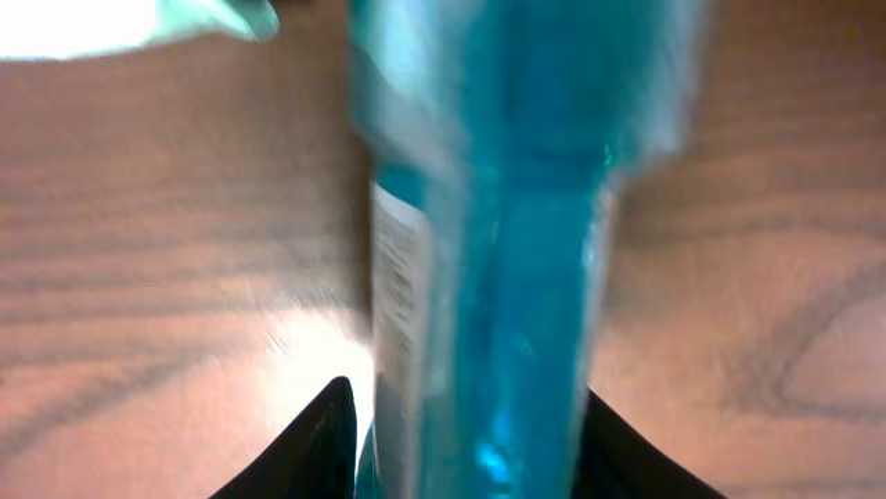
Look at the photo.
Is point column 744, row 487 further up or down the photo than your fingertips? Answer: Down
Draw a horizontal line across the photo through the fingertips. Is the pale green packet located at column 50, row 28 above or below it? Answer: Above
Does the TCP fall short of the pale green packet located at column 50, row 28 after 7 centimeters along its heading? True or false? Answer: False
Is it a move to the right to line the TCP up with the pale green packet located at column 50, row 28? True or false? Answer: False
